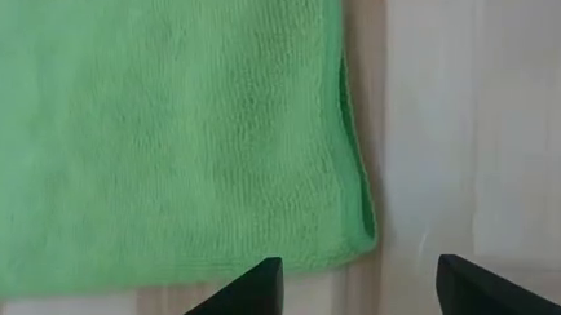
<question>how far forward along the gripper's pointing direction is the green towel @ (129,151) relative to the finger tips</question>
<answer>Roughly 6.3 cm.</answer>
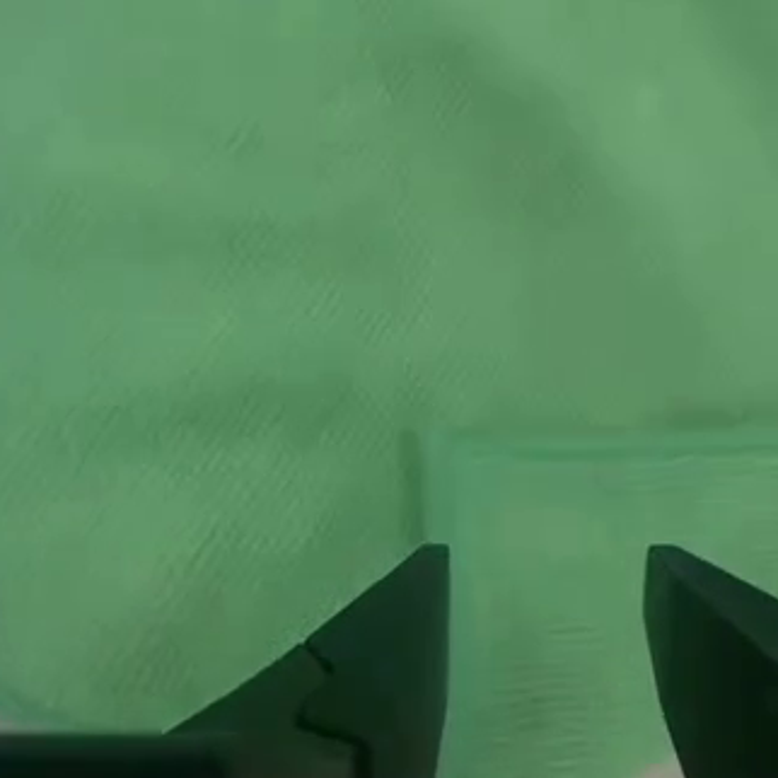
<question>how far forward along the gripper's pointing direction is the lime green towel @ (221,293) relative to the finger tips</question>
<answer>Roughly 4.7 cm.</answer>
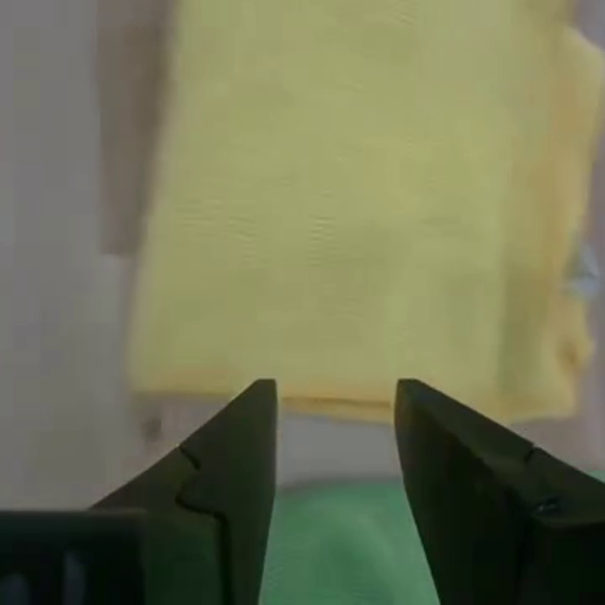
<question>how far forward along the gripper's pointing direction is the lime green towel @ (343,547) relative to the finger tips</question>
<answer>Roughly 3.1 cm.</answer>
